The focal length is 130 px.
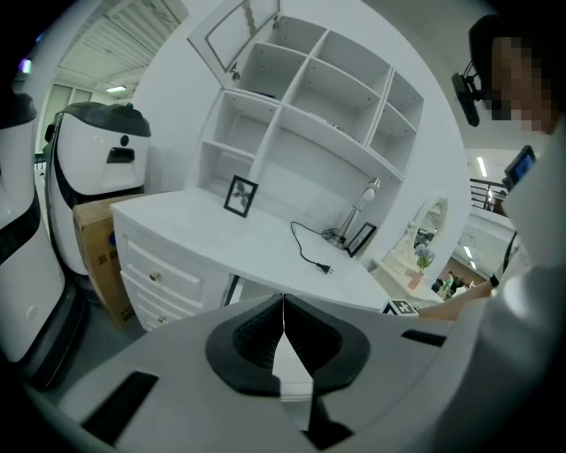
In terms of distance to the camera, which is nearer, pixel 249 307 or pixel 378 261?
pixel 249 307

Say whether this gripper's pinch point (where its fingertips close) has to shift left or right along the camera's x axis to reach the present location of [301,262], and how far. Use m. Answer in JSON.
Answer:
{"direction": "right", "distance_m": 0.054}

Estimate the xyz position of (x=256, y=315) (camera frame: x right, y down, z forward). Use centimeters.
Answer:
(-1.5, 5.2, 7.0)

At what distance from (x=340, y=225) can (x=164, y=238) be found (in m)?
0.916

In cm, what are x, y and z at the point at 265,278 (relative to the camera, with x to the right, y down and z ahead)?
(-3.4, 10.9, 27.8)

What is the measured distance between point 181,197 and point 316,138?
27.98 inches

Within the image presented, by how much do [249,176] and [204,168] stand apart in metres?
0.280

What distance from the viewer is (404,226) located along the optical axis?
0.886m

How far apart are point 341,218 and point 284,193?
0.424 m

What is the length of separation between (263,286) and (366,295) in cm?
34.4

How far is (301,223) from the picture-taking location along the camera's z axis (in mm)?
860

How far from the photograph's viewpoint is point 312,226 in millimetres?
869

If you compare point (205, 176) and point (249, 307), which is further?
point (205, 176)

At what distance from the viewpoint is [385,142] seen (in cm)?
66.6

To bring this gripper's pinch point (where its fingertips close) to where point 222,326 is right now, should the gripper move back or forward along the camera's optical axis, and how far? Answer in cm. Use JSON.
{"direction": "back", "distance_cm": 5.3}

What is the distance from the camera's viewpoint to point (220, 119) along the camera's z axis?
1.655 ft

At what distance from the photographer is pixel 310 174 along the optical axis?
76.2cm

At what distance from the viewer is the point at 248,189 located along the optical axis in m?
0.527

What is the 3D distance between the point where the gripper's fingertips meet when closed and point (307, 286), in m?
0.226

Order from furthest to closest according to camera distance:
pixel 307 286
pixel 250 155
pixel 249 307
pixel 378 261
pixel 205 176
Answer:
pixel 378 261, pixel 205 176, pixel 250 155, pixel 307 286, pixel 249 307

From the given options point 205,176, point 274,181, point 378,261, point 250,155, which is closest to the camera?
point 250,155

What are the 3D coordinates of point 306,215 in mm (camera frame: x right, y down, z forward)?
(159, -82, 846)

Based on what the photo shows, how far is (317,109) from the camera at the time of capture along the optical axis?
613mm

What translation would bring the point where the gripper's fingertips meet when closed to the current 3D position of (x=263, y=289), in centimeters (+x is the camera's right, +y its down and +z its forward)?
(-5.1, 9.6, 19.6)

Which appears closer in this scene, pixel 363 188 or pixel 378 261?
pixel 363 188

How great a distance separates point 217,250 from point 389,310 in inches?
17.44

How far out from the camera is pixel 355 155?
1.942 feet
